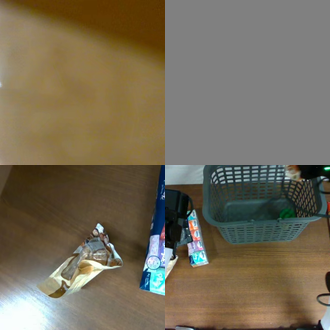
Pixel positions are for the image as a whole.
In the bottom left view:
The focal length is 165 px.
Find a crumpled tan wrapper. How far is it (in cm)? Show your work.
Location: (82, 266)
Edges: (58, 297), (110, 243)
Span in pixels = √((110 - 58)² + (297 - 243)²) = 75 px
Actual span ≈ 17.3 cm
Depth = focal length × actual span / span in pixels = 165 × 17.3 / 75 = 38.1 cm
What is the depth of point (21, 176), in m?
0.53
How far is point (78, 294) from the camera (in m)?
0.43
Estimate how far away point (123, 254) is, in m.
0.40
